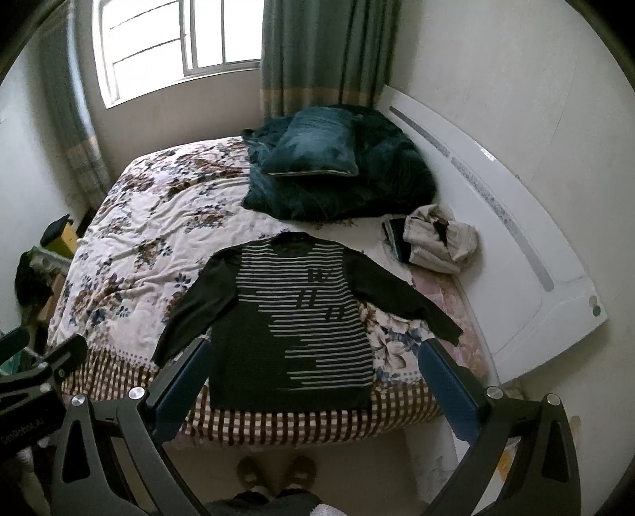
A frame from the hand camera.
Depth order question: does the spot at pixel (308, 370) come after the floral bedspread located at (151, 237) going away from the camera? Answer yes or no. no
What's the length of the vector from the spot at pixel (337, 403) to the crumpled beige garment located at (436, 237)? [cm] 51.2
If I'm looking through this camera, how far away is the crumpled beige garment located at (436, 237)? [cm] 64.0
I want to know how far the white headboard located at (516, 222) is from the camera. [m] 0.440
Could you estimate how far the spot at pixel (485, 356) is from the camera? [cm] 51.1
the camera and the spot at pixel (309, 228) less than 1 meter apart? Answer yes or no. yes
